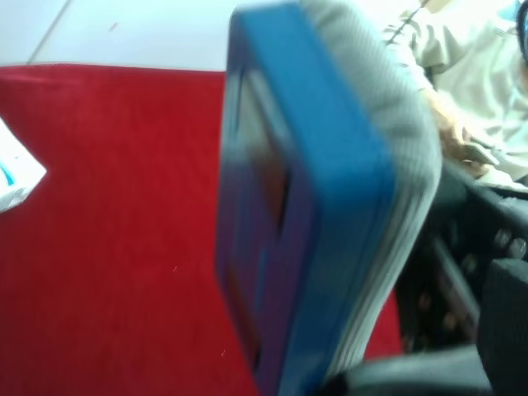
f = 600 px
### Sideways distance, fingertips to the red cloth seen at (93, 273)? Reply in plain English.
That's 9.9 centimetres to the left.

